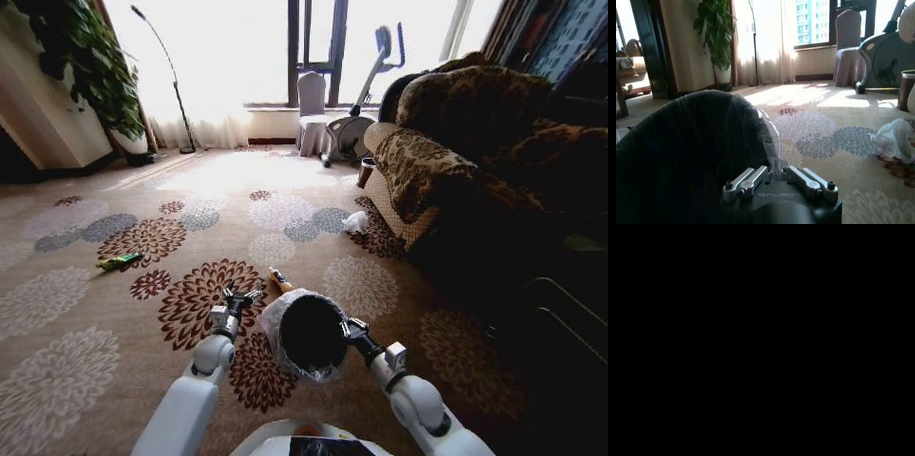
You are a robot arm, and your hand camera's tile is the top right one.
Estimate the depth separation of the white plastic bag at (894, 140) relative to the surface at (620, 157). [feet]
2.1
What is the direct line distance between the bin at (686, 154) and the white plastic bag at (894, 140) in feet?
3.3
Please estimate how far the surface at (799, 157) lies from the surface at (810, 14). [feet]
8.8
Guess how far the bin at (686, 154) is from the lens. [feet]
0.7
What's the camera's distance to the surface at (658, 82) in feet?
9.8
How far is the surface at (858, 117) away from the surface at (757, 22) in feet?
8.2
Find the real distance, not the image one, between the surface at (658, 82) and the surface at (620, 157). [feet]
11.4
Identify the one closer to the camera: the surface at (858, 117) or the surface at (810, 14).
surface at (858, 117)
